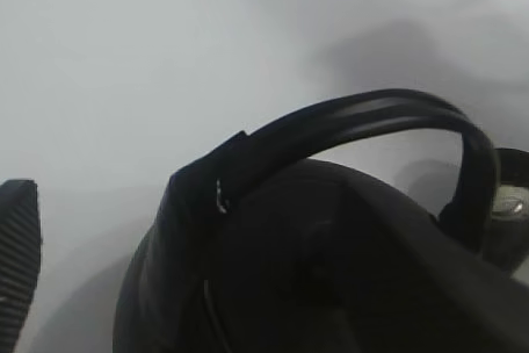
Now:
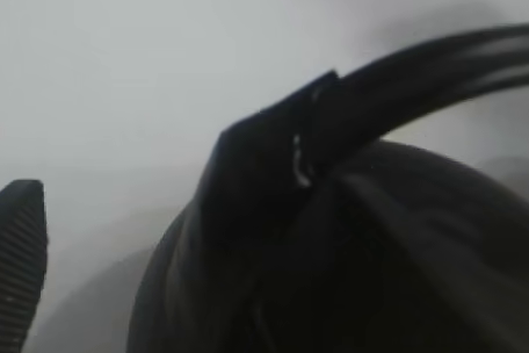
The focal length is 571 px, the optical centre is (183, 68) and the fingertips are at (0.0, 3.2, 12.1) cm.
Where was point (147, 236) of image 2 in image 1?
[127, 245]
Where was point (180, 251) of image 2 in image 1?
[148, 260]
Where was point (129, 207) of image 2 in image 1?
[110, 221]
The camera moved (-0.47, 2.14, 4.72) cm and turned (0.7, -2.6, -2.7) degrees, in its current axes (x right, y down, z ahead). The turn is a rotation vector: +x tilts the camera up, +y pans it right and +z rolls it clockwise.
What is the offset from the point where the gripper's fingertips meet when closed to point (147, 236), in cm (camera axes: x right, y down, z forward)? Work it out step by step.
Match in image 1: (127, 245)
Lens distortion: small
Without the rotation = (127, 245) rotated by (-0.7, 2.6, 2.7) degrees = (144, 250)
Parallax in y = 250 − 236 = 14 px
Pixels from centre = 250 − 68 = 182 px
Depth = (focal length × move down − pixels from centre × move ahead) / parallax = (571 × 2.14 − 182 × 4.72) / 14 = (1221.94 − 859.04) / 14 = 362.9 / 14 = 25.9 cm
Right of the camera = (x − centre x) × depth / focal length = (147 − 183) × 25.9 / 571 = -1.6 cm
Down from the camera = (y − centre y) × depth / focal length = (236 − 68) × 25.9 / 571 = 7.6 cm
Offset = (right, down, depth) − fingertips = (-1.6, 7.6, 25.9) − (0.0, 3.2, 12.1) = (-1.6, 4.4, 13.8) cm
Between the fingers? no
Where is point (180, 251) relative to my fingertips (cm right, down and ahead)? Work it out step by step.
Match in image 1: (148, 260)
Lens distortion: small
Without the rotation = (148, 260) rotated by (-0.7, 2.6, 2.7) degrees = (165, 266)
Parallax in x = 165 − 180 = -15 px
Pixels from centre = 165 − 183 = -18 px
Depth = (focal length × move right − pixels from centre × move ahead) / parallax = (571 × (-0.47) − (-18) × 4.72) / (-15) = (-268.37 − (-84.96)) / (-15) = -183.41 / (-15) = 12.2 cm
Right of the camera = (x − centre x) × depth / focal length = (180 − 183) × 12.2 / 571 = -0.1 cm
Down from the camera = (y − centre y) × depth / focal length = (251 − 68) × 12.2 / 571 = 3.9 cm
Offset = (right, down, depth) − fingertips = (-0.1, 3.9, 12.2) − (0.0, 3.2, 12.1) = (-0.1, 0.7, 0.1) cm
Between the fingers? yes
